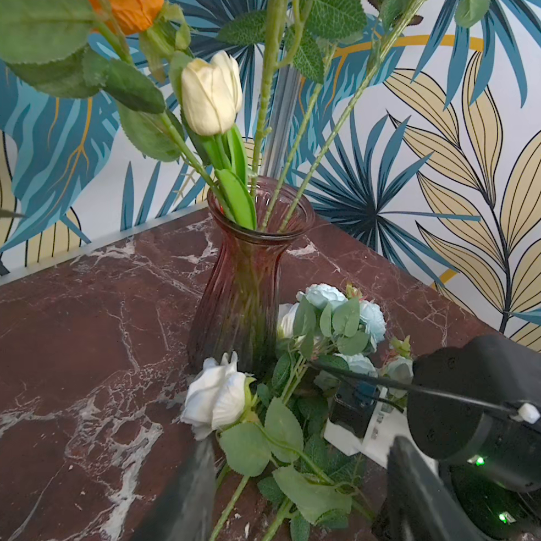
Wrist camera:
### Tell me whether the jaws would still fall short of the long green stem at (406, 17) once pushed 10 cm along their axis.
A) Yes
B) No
A) Yes

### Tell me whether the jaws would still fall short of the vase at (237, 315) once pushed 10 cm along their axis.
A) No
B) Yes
B) Yes

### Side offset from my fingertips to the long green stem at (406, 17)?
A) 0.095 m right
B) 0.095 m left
A) 0.095 m right

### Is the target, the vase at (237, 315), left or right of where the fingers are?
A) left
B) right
A) left

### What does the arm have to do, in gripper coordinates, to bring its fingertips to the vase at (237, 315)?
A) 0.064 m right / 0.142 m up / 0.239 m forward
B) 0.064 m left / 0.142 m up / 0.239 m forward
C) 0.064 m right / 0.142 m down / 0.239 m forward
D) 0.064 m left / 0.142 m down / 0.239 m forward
D) 0.064 m left / 0.142 m down / 0.239 m forward

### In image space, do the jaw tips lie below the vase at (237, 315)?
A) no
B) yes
B) yes

